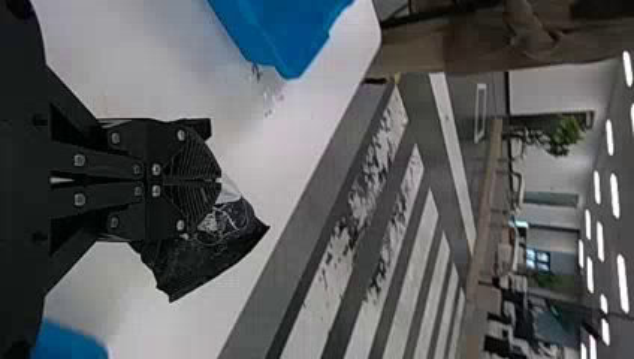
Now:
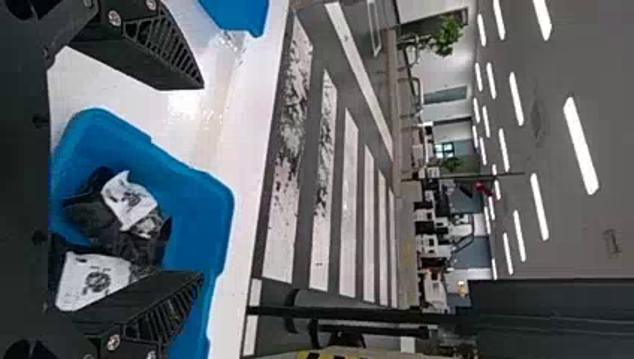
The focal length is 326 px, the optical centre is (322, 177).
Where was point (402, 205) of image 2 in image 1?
[474, 313]
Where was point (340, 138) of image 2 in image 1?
[415, 219]
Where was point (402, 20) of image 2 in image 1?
[513, 111]
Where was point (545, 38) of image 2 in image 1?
out of view
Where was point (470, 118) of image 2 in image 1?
[577, 231]
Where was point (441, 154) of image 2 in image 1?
[533, 263]
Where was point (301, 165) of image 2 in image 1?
[362, 240]
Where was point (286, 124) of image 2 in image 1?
[356, 193]
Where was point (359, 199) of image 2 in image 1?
[422, 293]
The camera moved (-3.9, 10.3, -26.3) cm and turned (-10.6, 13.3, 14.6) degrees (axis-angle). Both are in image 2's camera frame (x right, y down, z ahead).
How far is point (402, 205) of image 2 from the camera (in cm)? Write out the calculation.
Same point in image 1: (474, 313)
Lens distortion: small
Without the rotation = (474, 313) rotated by (10.6, -13.3, -14.6) degrees = (403, 211)
Shift in y = 211 − 205 = 6 px, too small to triangulate
Depth ≈ 747.1 cm
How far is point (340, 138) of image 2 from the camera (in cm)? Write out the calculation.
Same point in image 1: (415, 219)
Lens distortion: small
Without the rotation = (415, 219) rotated by (10.6, -13.3, -14.6) degrees = (337, 144)
Shift in y = 144 − 138 = 6 px, too small to triangulate
Depth ≈ 375.5 cm
